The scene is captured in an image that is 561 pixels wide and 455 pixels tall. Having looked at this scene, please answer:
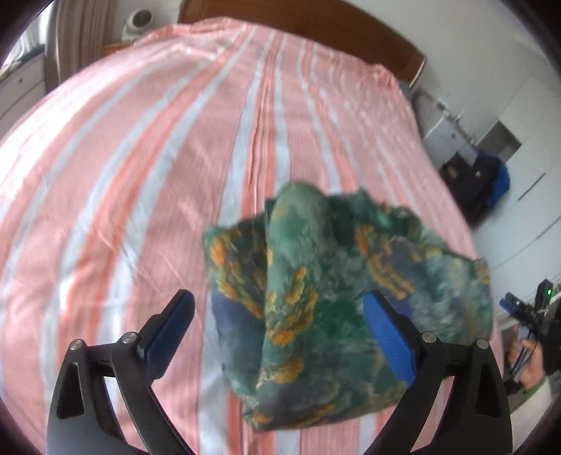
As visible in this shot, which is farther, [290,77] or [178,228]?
[290,77]

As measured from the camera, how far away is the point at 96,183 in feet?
0.708

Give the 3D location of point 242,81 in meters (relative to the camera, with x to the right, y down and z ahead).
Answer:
(-0.114, -0.479, 0.550)

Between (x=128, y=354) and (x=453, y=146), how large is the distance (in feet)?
7.308

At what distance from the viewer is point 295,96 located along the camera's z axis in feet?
2.031

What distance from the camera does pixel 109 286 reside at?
0.172 metres

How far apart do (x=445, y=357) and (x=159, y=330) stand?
0.111m

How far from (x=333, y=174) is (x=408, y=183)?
1.111ft

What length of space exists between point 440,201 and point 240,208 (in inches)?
28.63

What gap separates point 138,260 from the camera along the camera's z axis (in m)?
0.200

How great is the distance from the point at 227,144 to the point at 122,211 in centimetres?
21.5

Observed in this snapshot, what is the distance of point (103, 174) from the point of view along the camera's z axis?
0.226 meters

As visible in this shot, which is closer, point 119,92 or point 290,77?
point 119,92

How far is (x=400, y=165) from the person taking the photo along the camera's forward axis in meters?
0.641

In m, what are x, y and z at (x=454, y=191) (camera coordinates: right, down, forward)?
(1.578, -0.377, 1.442)

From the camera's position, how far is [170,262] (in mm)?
216

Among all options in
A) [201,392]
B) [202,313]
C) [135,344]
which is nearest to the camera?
[135,344]

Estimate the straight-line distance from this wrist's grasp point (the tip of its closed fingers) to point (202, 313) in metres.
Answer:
0.117

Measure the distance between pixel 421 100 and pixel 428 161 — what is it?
1.170 meters

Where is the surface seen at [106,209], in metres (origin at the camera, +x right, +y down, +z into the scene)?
(-0.217, -0.030, 0.207)

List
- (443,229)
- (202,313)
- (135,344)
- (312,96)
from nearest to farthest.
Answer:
(135,344) < (202,313) < (443,229) < (312,96)

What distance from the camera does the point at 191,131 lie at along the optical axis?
0.336 m

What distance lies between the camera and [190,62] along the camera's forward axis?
1.683 ft

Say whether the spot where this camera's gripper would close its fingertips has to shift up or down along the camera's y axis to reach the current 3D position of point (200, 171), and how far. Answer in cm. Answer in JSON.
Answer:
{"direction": "up", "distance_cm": 12.7}

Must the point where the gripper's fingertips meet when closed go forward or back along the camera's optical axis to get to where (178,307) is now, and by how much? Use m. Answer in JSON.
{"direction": "back", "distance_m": 0.039}

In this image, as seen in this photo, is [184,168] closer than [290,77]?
Yes

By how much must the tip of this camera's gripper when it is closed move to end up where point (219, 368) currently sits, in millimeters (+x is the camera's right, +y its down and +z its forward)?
(-58, 98, 47)
